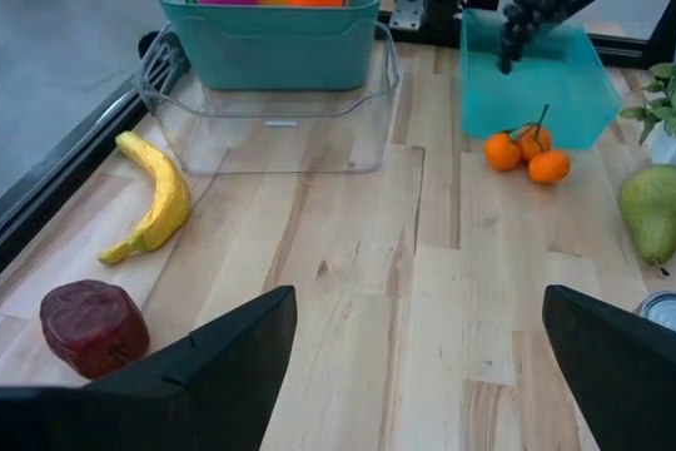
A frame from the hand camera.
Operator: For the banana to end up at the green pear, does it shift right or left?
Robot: Right.
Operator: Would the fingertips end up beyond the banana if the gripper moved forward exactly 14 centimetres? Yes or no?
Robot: No.
